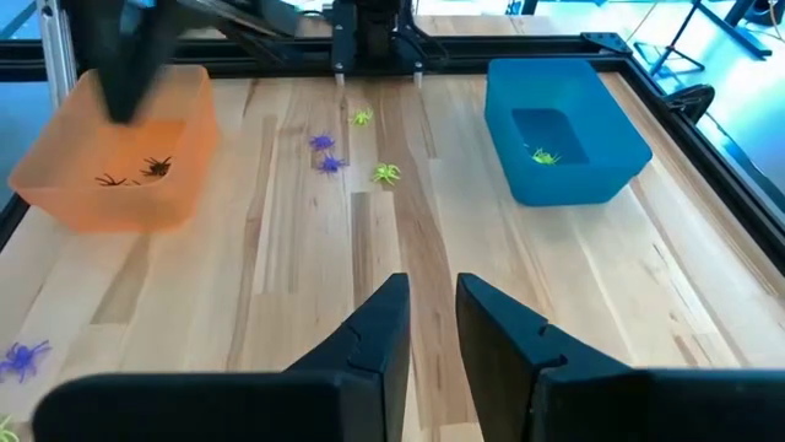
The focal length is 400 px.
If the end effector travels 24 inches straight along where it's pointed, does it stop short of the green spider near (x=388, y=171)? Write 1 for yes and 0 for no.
0

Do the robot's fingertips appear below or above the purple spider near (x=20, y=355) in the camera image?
above

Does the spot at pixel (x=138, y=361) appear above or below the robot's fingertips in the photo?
below

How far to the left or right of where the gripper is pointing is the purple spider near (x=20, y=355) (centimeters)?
left by 30.2 centimeters

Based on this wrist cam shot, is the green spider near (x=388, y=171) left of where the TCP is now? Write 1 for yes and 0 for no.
1

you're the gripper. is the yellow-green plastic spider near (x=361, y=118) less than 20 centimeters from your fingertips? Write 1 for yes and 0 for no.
0

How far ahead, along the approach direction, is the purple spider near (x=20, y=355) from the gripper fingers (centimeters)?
14.9 centimeters

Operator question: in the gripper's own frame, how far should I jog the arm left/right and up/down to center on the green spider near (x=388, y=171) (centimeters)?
left by 2.6 centimeters, then down by 4.9 centimeters

